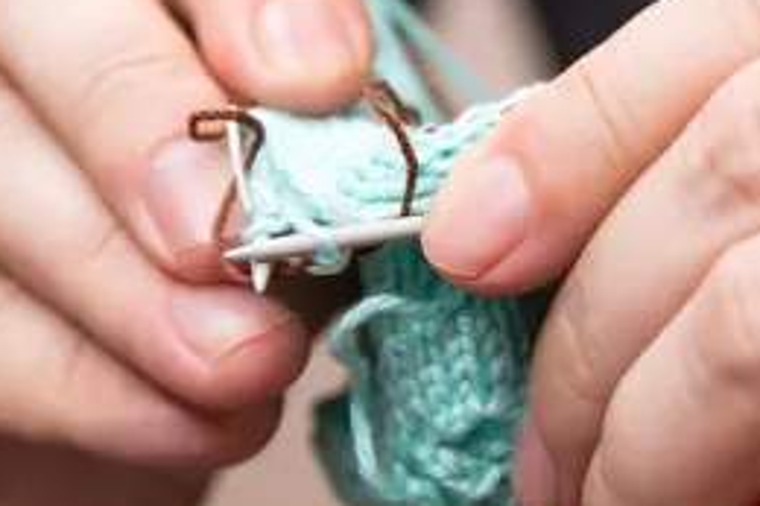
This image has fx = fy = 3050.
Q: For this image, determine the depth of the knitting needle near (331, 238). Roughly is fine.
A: 14 in
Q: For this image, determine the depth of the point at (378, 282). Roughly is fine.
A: 14 in
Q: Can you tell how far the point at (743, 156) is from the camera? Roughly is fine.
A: 13 in
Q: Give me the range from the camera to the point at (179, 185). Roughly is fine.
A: 15 in
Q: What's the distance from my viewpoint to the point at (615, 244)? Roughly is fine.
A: 13 in
